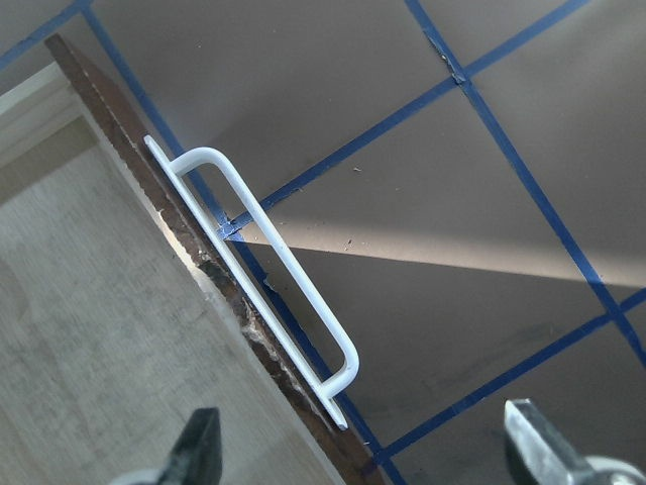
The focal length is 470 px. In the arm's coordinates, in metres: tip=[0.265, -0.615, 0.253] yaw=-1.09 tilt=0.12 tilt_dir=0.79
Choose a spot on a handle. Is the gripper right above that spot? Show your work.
Handle: pixel (288, 259)
Going straight down, the gripper lands at: (354, 344)
Offset right in the picture ≈ -0.036 m
Offset up in the picture ≈ 0.052 m
Picture right, in the arm's axes = (cos(yaw), sin(yaw)) = (cos(-1.09), sin(-1.09)) = (0.462, -0.887)
Picture up, in the arm's axes = (-sin(yaw), cos(yaw)) = (0.887, 0.462)
Move = offset right · picture right + offset up · picture up = -0.036 · (0.462, -0.887) + 0.052 · (0.887, 0.462) = (0.029, 0.056) m
Goal = tip + move = (0.265, -0.615) + (0.029, 0.056) = (0.294, -0.559) m
Length of the move = √(0.029² + 0.056²) = 0.063 m
Lined up (within 0.02 m)? 0.063 ≥ 0.02, so no
